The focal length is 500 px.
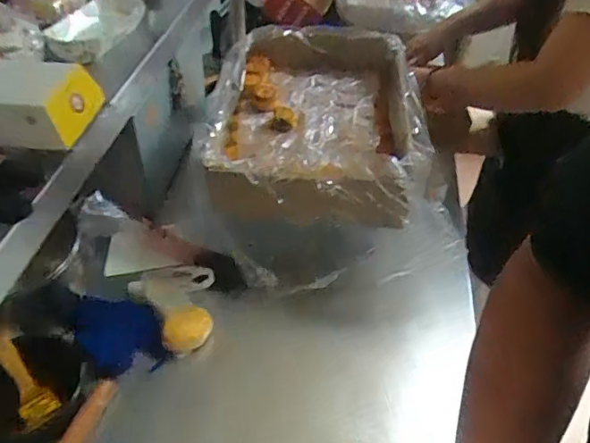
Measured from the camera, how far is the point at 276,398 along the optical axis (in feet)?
3.173

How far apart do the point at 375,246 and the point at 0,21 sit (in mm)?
533

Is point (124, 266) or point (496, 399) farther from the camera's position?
point (124, 266)

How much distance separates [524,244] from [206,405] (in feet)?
2.234

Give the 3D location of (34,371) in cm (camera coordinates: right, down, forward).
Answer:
(-32.1, 18.6, 62.2)

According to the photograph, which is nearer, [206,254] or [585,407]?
[585,407]

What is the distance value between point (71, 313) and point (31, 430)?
0.164 metres

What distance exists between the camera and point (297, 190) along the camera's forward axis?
704 mm

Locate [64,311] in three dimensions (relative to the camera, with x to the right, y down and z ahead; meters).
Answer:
(-0.327, 0.128, 0.717)

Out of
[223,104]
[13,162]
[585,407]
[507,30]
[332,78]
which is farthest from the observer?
[507,30]

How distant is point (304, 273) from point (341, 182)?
6.60 inches

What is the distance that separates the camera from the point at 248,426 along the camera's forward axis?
3.154 feet

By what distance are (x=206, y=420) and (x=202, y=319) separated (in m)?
0.312

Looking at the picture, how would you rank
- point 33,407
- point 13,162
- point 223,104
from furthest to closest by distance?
point 223,104 → point 33,407 → point 13,162

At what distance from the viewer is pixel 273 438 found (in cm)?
96.4

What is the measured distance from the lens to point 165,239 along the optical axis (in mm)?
797

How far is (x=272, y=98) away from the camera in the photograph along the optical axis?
866 mm

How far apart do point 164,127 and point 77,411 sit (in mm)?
531

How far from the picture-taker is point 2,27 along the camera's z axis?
558 mm

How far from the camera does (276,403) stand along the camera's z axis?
0.969m

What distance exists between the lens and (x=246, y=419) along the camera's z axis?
957 millimetres

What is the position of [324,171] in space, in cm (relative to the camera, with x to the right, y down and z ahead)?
(4.2, -7.1, 72.6)

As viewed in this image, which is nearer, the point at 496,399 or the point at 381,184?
the point at 496,399
